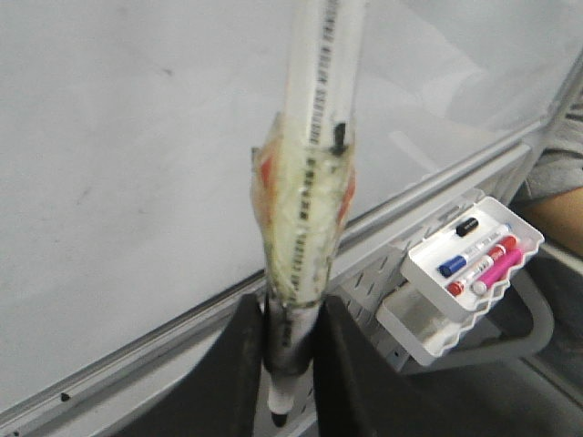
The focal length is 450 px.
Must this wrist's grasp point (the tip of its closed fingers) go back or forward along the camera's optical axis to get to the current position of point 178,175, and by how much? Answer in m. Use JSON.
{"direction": "forward", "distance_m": 0.049}

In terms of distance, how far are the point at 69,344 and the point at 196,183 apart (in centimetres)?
8.1

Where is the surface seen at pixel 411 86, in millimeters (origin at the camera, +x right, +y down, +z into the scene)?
(67, -64, 252)

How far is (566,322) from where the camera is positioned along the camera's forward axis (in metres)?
0.769

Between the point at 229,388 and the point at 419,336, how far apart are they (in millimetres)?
502

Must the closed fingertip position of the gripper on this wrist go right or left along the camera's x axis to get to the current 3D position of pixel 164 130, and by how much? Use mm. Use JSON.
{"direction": "left", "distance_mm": 42}

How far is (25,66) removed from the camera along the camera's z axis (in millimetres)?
109

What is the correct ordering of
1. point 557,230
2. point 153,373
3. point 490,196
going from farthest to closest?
point 557,230
point 490,196
point 153,373

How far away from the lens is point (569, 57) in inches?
18.12

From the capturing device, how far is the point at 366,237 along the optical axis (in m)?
0.373

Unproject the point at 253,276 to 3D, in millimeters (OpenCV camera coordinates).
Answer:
(-22, 43, 255)

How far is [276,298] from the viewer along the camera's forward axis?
10.2 centimetres

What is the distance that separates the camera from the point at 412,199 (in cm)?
36.0

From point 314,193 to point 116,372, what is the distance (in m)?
0.168

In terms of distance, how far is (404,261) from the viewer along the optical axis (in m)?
0.489

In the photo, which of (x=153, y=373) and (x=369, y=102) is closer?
(x=369, y=102)

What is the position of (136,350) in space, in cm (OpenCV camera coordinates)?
(-7.3, 7.0, 21.3)

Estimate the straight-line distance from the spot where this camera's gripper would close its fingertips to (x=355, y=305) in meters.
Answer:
0.369

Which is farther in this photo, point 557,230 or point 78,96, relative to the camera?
point 557,230

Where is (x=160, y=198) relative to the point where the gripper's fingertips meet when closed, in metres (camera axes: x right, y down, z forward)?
(-0.048, -0.034, 0.050)

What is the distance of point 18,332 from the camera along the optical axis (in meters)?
0.157

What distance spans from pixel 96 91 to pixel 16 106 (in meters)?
0.020

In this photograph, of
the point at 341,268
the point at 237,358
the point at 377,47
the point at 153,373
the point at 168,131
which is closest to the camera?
the point at 237,358

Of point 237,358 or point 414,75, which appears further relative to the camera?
point 414,75

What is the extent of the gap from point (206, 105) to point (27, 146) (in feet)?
0.185

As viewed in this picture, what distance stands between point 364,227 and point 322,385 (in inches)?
9.08

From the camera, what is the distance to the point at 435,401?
1150 mm
